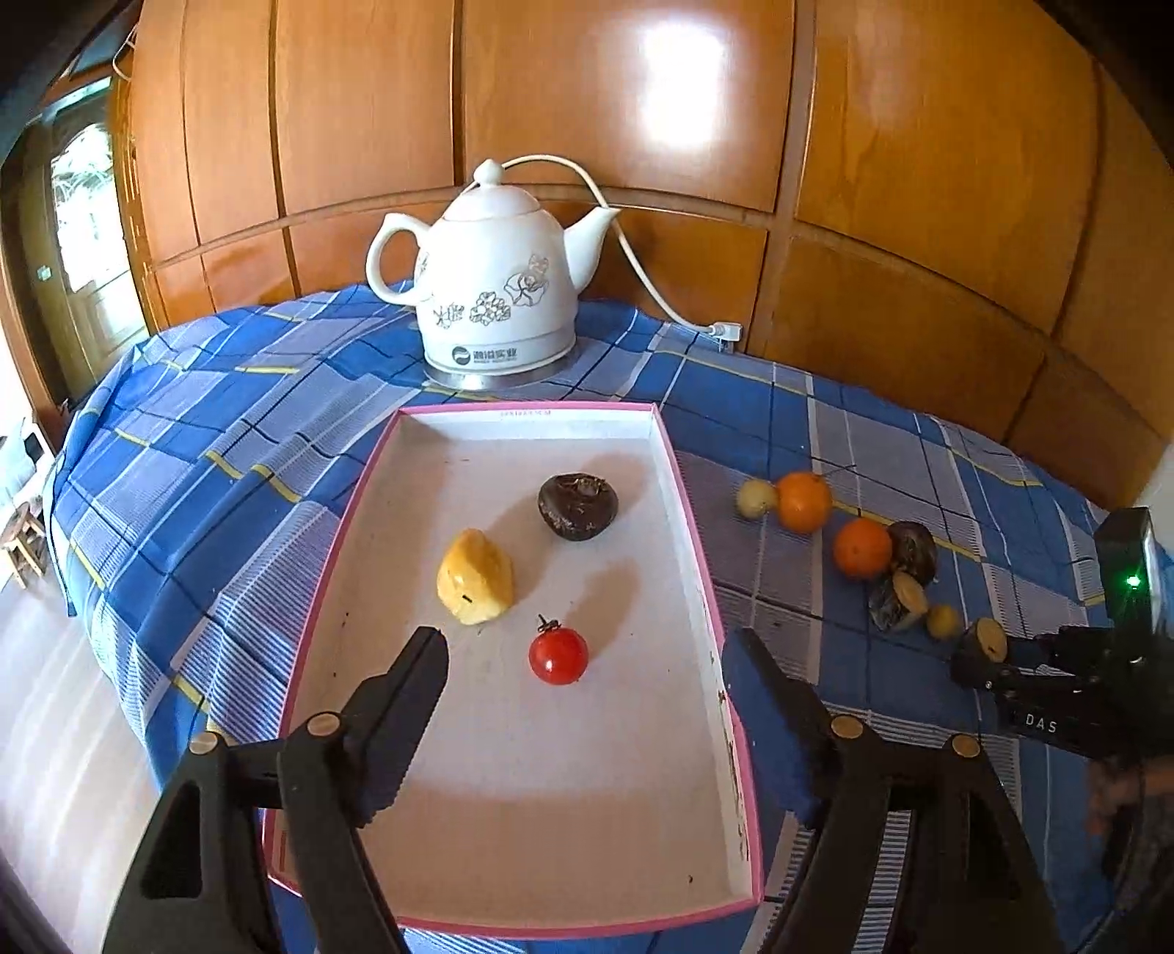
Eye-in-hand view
| width across the dark round fruit at (x=577, y=505) | 0.044 metres. |
| the red tomato real width | 0.026 metres. |
| the yellow fruit at (x=475, y=577) width (real) | 0.039 metres. |
| larger camera distance the yellow fruit at (x=475, y=577) or the white electric kettle | The white electric kettle. |
